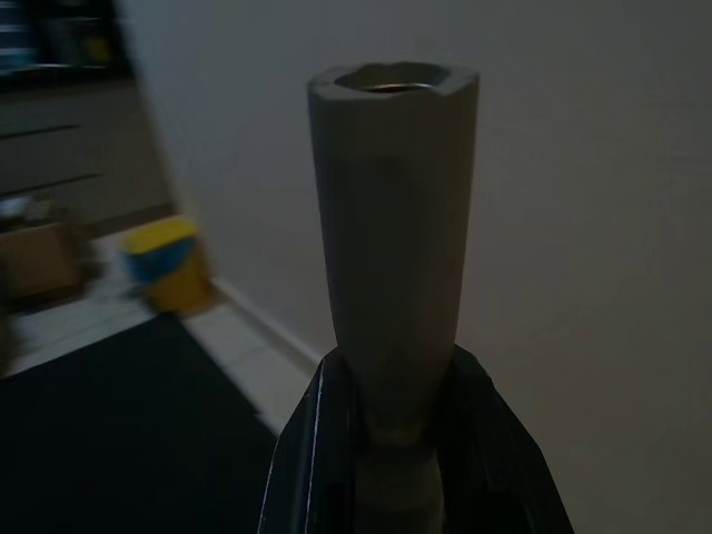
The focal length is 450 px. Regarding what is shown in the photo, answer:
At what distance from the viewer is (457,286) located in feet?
0.245

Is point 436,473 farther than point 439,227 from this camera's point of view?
Yes

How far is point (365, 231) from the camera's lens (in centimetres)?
6.4

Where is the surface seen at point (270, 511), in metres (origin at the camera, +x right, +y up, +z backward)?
(-0.011, -0.034, -0.061)

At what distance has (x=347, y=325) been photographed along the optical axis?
0.245 ft

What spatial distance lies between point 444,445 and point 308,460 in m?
0.027

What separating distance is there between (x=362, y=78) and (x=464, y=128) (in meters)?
0.018

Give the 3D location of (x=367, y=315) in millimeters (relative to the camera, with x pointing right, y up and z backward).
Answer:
(2, -8, -71)

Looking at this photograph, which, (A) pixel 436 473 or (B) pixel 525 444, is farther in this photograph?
(A) pixel 436 473

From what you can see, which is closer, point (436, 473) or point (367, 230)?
point (367, 230)

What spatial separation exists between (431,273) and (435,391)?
26mm

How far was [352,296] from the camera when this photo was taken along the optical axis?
71 mm

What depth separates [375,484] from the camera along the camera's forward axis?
0.290 ft

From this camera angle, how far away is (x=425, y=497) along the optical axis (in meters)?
0.091

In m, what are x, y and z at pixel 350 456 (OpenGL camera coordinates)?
(-0.001, -0.029, -0.067)

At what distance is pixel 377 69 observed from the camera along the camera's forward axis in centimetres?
6.9

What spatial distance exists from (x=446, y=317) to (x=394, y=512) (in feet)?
0.148

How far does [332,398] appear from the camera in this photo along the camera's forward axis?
0.243 ft

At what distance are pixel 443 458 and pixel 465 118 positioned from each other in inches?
2.26

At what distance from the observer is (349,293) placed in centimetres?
7.1
